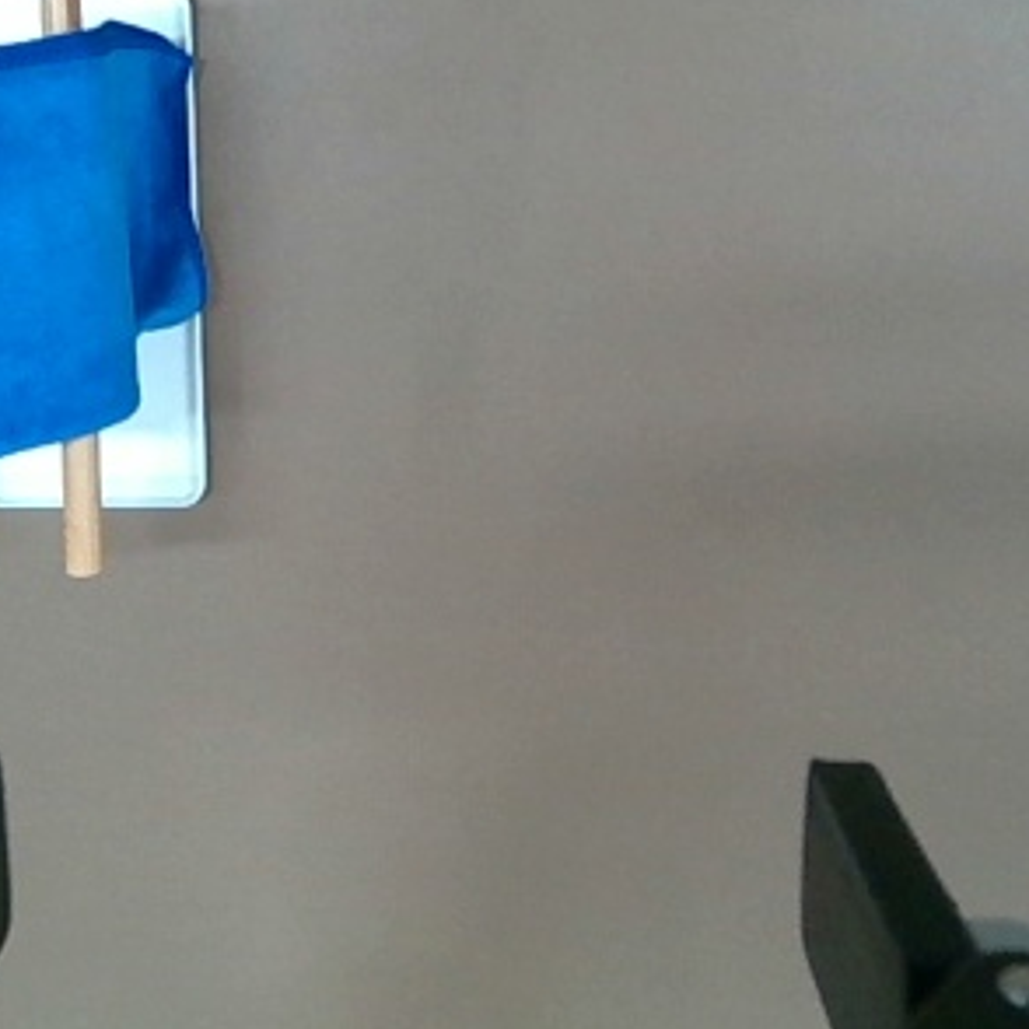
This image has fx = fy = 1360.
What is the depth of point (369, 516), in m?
0.65
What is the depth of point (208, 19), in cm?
61.1
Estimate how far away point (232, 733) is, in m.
0.66
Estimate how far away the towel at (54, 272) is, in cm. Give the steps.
Real span ≈ 14.9 cm
Edges: (38, 41), (66, 439)
Span in pixels = √((66 - 38)² + (439 - 41)²) = 399 px
Distance = focal length · real span / span in pixels = 1360 · 14.9 / 399 = 50.8 cm
